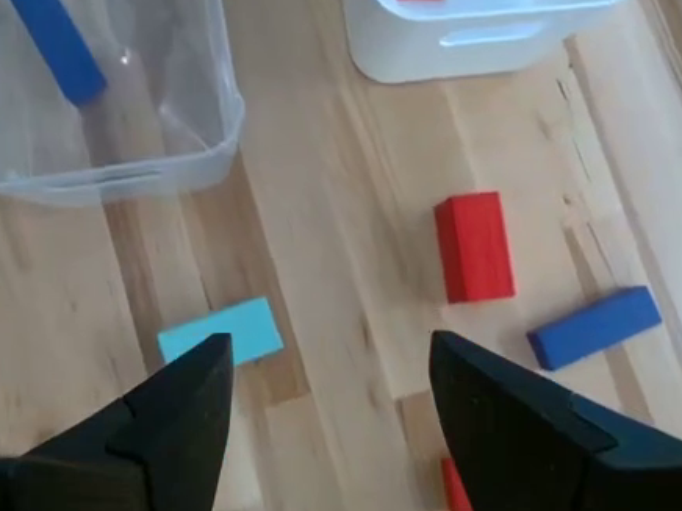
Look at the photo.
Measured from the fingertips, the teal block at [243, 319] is 16.5 cm away.
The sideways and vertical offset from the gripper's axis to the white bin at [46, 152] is 15.7 cm to the left and 1.4 cm up.
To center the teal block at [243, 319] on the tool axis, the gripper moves 3.6 cm to the left and 6.6 cm down.
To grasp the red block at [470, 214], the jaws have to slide right.
